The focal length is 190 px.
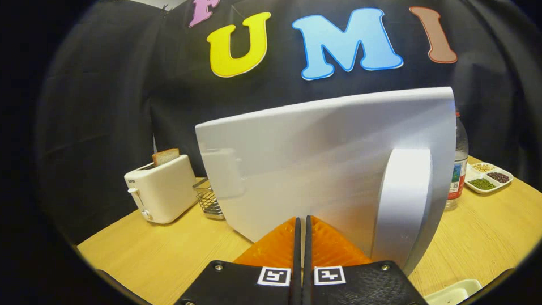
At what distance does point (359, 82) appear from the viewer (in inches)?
19.38

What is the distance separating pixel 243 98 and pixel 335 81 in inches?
13.38

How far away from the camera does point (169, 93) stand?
791 millimetres

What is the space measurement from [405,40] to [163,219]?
967mm

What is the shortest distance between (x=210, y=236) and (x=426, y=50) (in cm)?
87.4

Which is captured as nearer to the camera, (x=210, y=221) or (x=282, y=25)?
(x=210, y=221)

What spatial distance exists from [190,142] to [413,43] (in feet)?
3.341

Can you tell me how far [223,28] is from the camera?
63.5 cm

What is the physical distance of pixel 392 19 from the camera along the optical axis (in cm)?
37.0

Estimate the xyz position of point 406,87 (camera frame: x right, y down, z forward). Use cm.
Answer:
(41.5, -23.8, 43.3)

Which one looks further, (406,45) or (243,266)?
(406,45)

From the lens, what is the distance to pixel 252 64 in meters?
0.621

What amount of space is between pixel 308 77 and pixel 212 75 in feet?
1.335

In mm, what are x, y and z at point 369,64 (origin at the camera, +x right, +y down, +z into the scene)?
(297, -320, 460)

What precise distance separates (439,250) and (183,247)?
0.458 m

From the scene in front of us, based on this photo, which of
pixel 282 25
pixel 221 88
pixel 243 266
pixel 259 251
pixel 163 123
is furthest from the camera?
pixel 163 123

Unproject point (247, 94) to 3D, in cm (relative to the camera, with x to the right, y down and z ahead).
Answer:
(-9.3, -24.2, 65.8)

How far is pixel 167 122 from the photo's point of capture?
828mm

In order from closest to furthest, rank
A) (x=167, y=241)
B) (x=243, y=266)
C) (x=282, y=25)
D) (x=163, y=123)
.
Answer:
1. (x=243, y=266)
2. (x=167, y=241)
3. (x=282, y=25)
4. (x=163, y=123)

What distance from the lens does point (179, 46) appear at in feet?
2.407

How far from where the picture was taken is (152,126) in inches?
33.62

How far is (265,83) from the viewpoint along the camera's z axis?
62.1 cm
